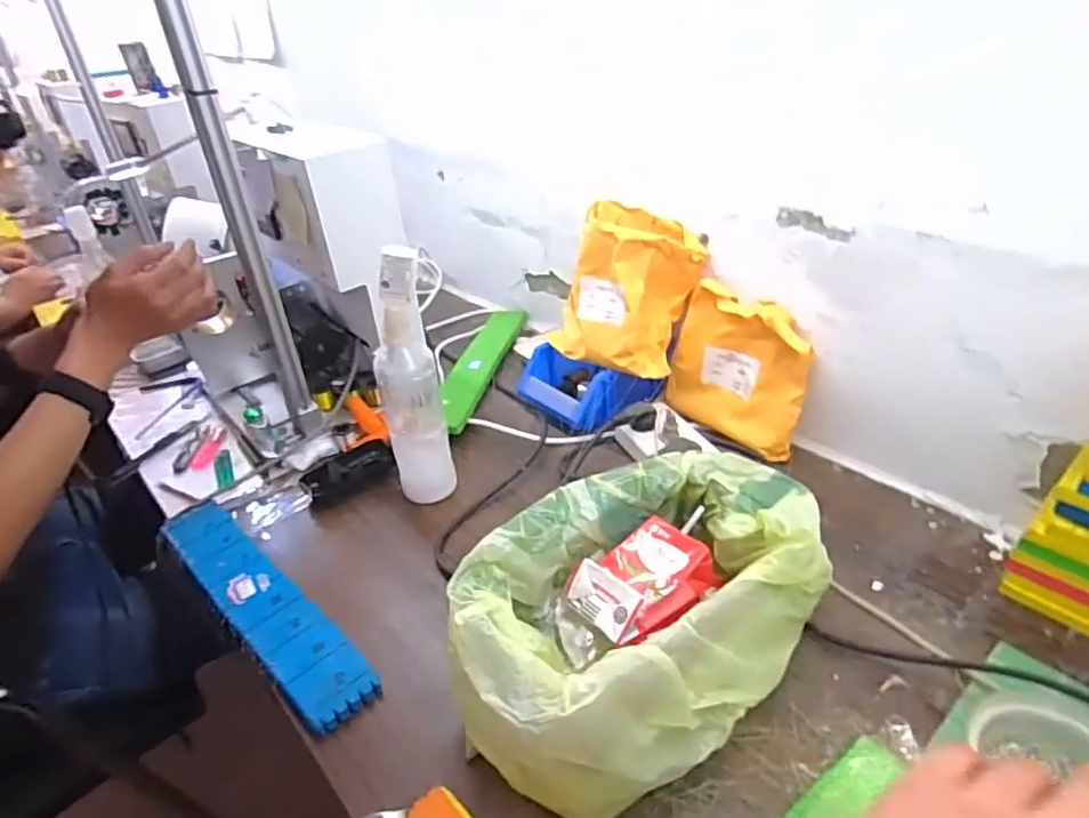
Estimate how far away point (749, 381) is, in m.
0.738
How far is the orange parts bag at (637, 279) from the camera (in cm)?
81.0
